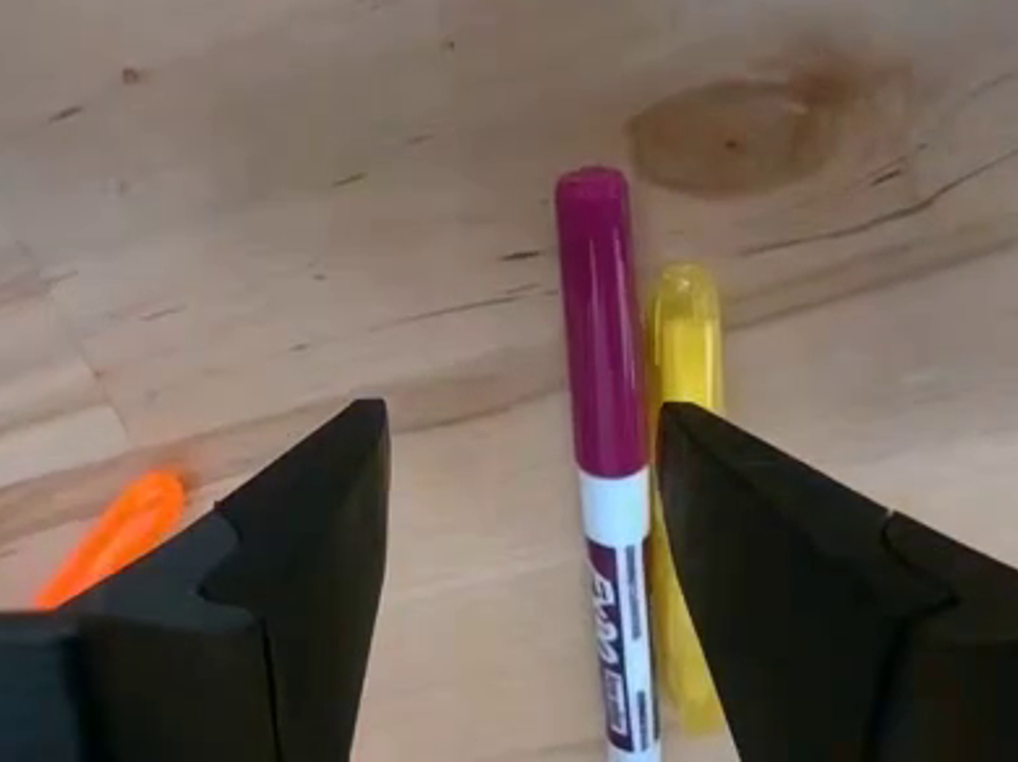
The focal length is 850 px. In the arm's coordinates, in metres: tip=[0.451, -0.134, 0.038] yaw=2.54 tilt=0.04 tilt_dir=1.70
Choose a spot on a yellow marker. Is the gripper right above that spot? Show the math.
Yellow marker: pixel (682, 322)
Where the gripper would land: (521, 361)
Error right in the picture ≈ 0.023 m
Error up in the picture ≈ 0.009 m
Picture right, in the arm's axes = (cos(yaw), sin(yaw)) = (cos(2.54), sin(2.54)) = (-0.824, 0.566)
Picture up, in the arm's axes = (-sin(yaw), cos(yaw)) = (-0.566, -0.824)
Move = error right × picture right + error up × picture up = 0.023 × (-0.824, 0.566) + 0.009 × (-0.566, -0.824) = (-0.024, 0.006) m
Goal = tip + move = (0.451, -0.134) + (-0.024, 0.006) = (0.427, -0.128) m
Distance to move = √((-0.024)² + 0.006²) = 0.025 m
Lined up (within 0.02 m)? 0.025 ≥ 0.02, so no
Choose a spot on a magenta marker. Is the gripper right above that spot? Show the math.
Magenta marker: pixel (596, 249)
Where the gripper would land: (521, 361)
Error right in the picture ≈ 0.010 m
Error up in the picture ≈ 0.021 m
Picture right, in the arm's axes = (cos(yaw), sin(yaw)) = (cos(2.54), sin(2.54)) = (-0.824, 0.566)
Picture up, in the arm's axes = (-sin(yaw), cos(yaw)) = (-0.566, -0.824)
Move = error right × picture right + error up × picture up = 0.010 × (-0.824, 0.566) + 0.021 × (-0.566, -0.824) = (-0.020, -0.012) m
Goal = tip + move = (0.451, -0.134) + (-0.020, -0.012) = (0.431, -0.146) m
Distance to move = √((-0.020)² + (-0.012)²) = 0.023 m
Lined up (within 0.02 m)? 0.023 ≥ 0.02, so no
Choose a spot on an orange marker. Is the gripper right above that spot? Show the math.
Orange marker: pixel (137, 523)
Where the gripper would land: (521, 361)
Error right in the picture ≈ -0.065 m
Error up in the picture ≈ -0.030 m
Picture right, in the arm's axes = (cos(yaw), sin(yaw)) = (cos(2.54), sin(2.54)) = (-0.824, 0.566)
Picture up, in the arm's axes = (-sin(yaw), cos(yaw)) = (-0.566, -0.824)
Move = error right × picture right + error up × picture up = -0.065 × (-0.824, 0.566) + (-0.030) × (-0.566, -0.824) = (0.071, -0.012) m
Goal = tip + move = (0.451, -0.134) + (0.071, -0.012) = (0.522, -0.146) m
Distance to move = √(0.071² + (-0.012)²) = 0.072 m
Lined up (within 0.02 m)? 0.072 ≥ 0.02, so no
